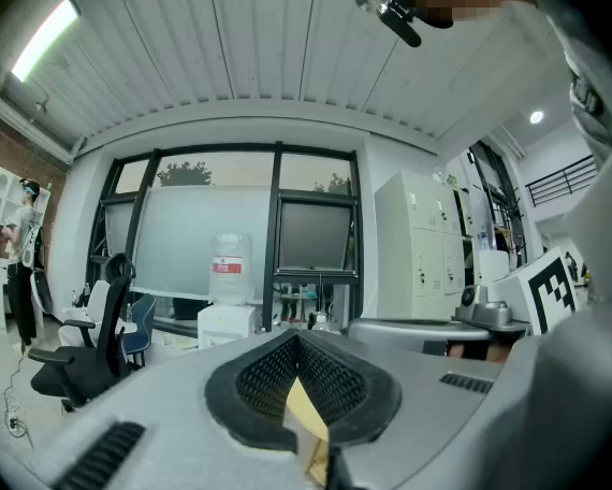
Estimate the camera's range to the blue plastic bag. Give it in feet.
I can't spot any blue plastic bag.
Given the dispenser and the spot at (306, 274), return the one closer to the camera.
the dispenser
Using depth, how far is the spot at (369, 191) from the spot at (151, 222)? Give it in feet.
roughly 8.1 ft
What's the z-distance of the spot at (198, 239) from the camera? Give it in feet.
roughly 4.9 ft
